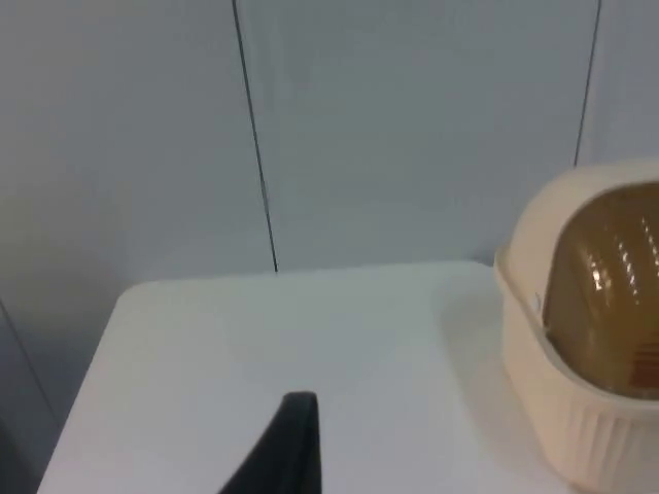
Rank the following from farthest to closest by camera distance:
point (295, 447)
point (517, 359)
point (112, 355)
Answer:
point (112, 355)
point (517, 359)
point (295, 447)

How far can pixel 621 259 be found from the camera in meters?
0.51

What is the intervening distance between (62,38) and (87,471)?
0.47 metres

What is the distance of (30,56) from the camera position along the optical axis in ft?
2.35

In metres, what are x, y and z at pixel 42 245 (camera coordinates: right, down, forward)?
(-0.394, -0.018, 0.862)

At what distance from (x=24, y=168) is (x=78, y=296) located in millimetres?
205

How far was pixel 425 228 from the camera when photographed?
864 millimetres

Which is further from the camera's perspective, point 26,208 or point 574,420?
point 26,208

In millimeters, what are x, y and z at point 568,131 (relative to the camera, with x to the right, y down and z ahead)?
(291, -157, 786)

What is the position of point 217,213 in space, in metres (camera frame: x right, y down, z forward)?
(-0.154, -0.060, 0.842)

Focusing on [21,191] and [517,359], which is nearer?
[517,359]

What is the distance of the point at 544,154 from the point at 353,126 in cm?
24.5

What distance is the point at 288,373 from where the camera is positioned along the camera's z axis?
0.72m

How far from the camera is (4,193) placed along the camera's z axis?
0.81 metres

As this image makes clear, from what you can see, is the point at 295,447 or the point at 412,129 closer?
the point at 295,447

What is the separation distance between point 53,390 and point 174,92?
1.799 feet

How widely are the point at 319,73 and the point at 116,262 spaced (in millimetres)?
388

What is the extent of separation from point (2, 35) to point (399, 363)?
57.4cm

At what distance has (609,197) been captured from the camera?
0.51m

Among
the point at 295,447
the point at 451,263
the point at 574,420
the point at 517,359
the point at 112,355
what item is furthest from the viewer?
the point at 451,263

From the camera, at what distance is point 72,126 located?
2.518 feet

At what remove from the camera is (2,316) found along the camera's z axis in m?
0.93

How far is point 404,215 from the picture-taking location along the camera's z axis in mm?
851
